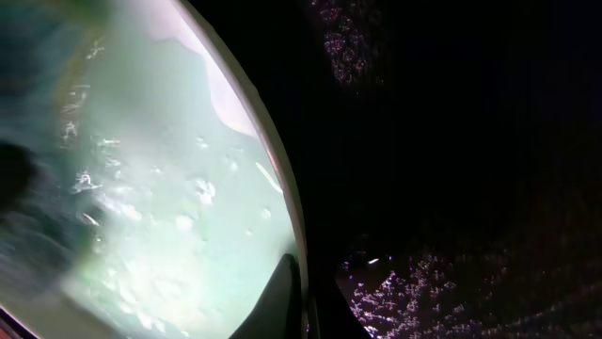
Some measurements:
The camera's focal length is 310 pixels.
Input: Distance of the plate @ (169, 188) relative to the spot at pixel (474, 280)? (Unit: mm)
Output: About 99 millimeters
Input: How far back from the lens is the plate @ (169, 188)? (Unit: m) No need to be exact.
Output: About 0.11 meters
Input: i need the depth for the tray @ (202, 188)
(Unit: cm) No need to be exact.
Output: About 10 centimeters
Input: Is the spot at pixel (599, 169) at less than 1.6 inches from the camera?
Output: No
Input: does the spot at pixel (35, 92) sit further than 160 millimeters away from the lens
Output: No
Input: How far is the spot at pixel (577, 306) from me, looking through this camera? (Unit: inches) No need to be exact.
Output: About 3 inches
